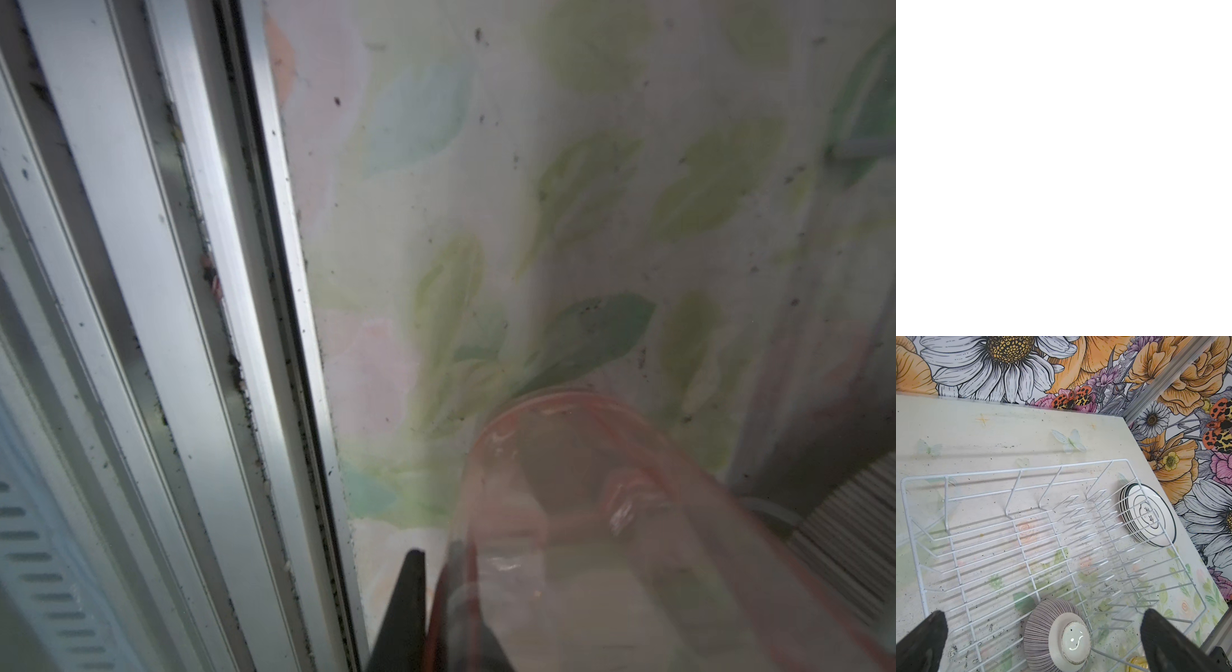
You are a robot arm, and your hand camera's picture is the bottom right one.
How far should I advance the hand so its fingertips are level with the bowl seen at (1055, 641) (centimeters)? Approximately 11.1 cm.
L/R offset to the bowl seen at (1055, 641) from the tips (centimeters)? 1.7 cm to the right.
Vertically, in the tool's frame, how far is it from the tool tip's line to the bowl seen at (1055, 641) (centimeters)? 19.2 cm down.
